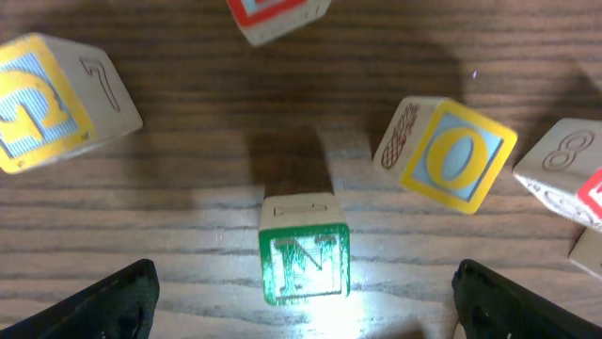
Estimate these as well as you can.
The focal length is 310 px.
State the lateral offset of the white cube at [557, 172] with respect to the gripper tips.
Right: 3.7 inches.
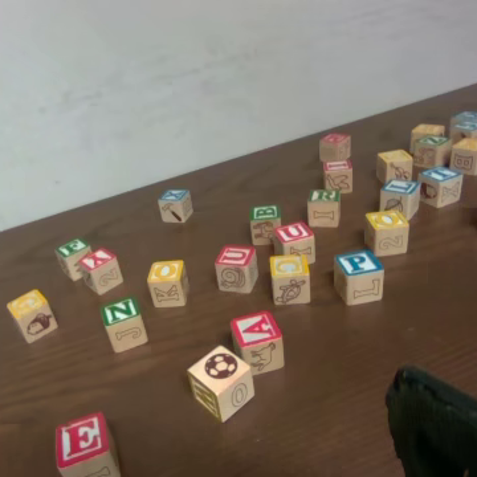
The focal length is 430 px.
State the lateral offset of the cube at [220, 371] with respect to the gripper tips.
Right: 1.2 inches.
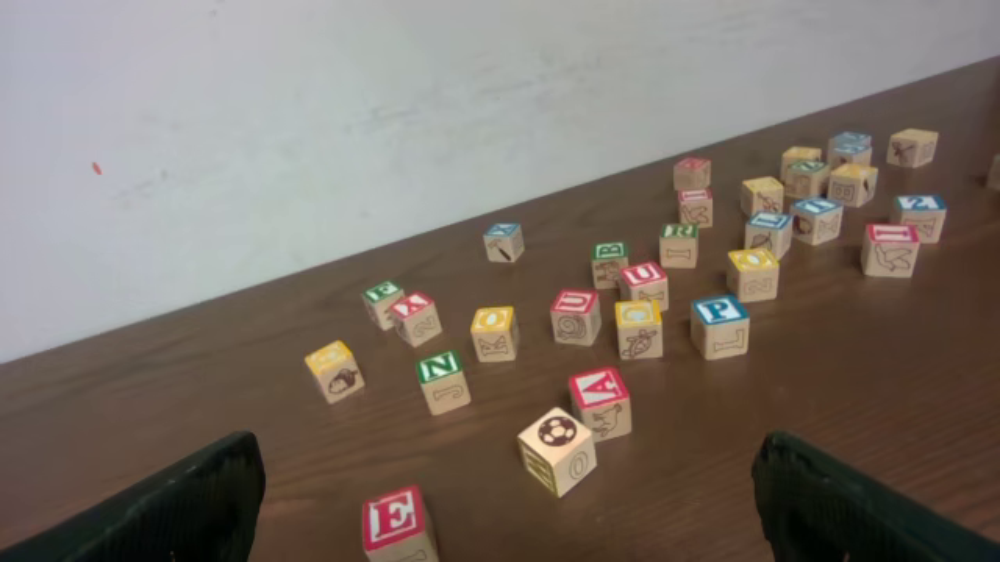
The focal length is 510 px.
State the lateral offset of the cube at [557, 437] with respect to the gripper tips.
Right: 1.2 inches.
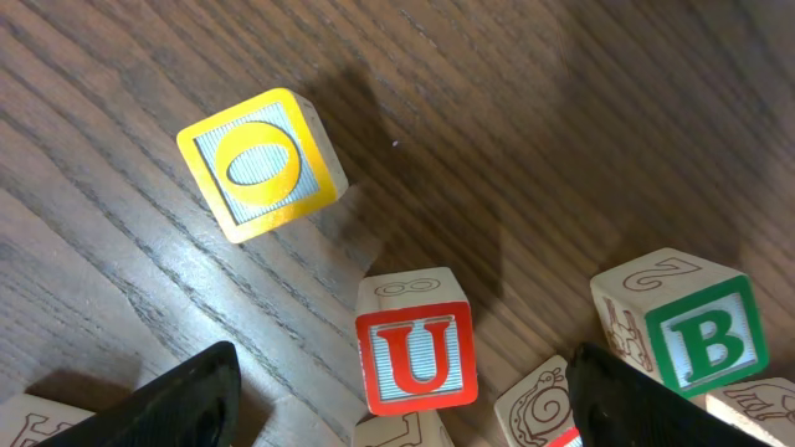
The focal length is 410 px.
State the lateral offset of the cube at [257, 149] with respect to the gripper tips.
Left: 1.3 inches.
